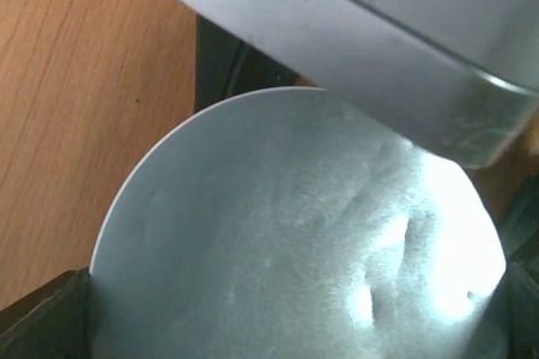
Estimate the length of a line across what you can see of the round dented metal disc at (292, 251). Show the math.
Physical size ~ 7.8 cm
Endpoints: (95, 251), (501, 251)
Size in pixels = 501 - 95 = 406 px
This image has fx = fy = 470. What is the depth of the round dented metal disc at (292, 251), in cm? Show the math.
Distance from the camera = focal length * physical size / size in pixels = 470 * 7.8 / 406 = 9.0 cm
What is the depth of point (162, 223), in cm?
9.2
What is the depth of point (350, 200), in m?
0.09
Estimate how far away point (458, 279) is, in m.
0.09
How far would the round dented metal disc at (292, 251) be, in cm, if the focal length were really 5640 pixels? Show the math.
Distance from the camera = focal length * physical size / size in pixels = 5640 * 7.8 / 406 = 108.4 cm
